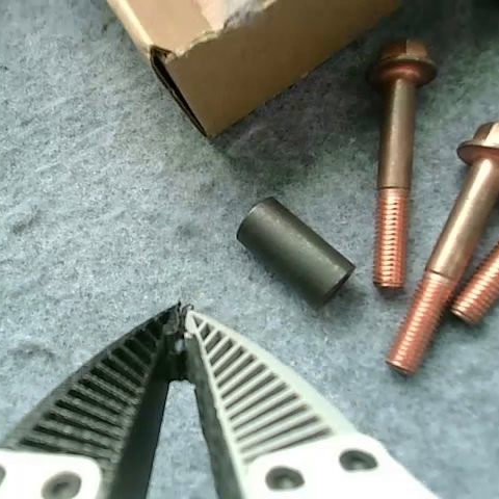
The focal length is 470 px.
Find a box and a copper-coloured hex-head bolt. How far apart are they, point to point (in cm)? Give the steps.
Box: at (221, 59), depth ≈ 13.0 cm
Copper-coloured hex-head bolt: at (404, 67), depth ≈ 14.2 cm
Difference across the image ≈ 5.6 cm
Depth difference = 14.2 − 13.0 = 1.2 cm
Distance = √(difference across the image² + depth difference²) = √(5.6² + 1.2²) = 5.7 cm
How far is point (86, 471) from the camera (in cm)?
7.3
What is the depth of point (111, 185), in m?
0.177
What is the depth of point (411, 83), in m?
0.143
